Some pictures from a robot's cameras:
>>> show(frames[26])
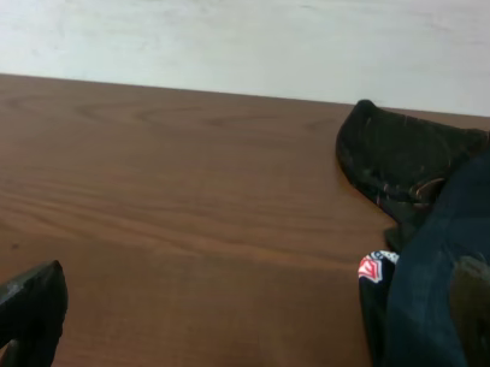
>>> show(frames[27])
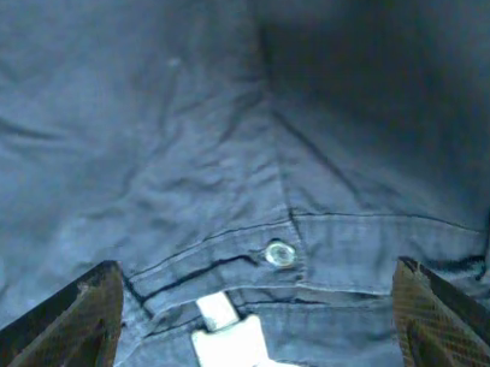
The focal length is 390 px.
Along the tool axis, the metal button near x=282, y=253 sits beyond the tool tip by 111 millimetres.
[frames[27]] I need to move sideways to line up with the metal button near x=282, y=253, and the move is 16 millimetres right.
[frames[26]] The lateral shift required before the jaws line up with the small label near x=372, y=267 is 95 millimetres right.
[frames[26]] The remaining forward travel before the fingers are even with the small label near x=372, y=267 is 177 millimetres.
